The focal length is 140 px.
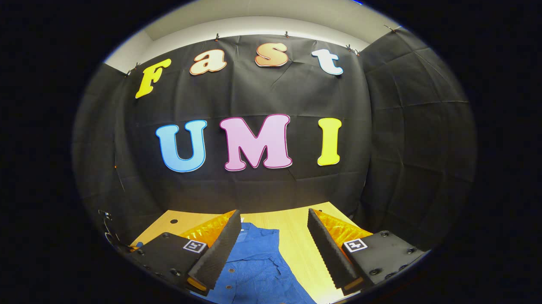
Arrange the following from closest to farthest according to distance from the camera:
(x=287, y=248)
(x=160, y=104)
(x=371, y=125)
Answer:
(x=287, y=248)
(x=160, y=104)
(x=371, y=125)

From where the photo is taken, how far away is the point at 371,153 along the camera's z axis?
2.539 feet

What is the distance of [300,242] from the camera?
0.443m

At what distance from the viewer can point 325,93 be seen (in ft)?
2.259

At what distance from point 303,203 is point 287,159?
13.75 inches

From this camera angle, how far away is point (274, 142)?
69.3 centimetres

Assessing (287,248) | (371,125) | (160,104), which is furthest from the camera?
(371,125)

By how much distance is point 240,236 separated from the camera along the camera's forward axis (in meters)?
0.488

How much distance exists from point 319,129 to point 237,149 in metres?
0.459

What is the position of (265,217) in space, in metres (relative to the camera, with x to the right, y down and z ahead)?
(-0.031, 0.420, 0.691)

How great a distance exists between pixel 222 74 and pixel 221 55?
17.3 cm

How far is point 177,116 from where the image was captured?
0.606m

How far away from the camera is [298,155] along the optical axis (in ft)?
2.376

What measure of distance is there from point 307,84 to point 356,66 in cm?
50.7

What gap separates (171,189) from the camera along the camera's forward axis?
25.99 inches

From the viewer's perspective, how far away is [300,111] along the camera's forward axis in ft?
2.254

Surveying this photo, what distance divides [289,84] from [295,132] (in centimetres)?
30.2

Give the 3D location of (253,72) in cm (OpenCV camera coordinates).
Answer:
(-9.3, -49.1, 62.4)

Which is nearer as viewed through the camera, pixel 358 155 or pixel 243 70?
pixel 243 70

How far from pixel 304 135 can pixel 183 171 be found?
0.710 meters

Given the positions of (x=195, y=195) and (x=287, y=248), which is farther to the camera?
(x=195, y=195)

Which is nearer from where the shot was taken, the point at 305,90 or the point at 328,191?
the point at 305,90

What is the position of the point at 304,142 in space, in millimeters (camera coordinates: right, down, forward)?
(176, -59, 716)
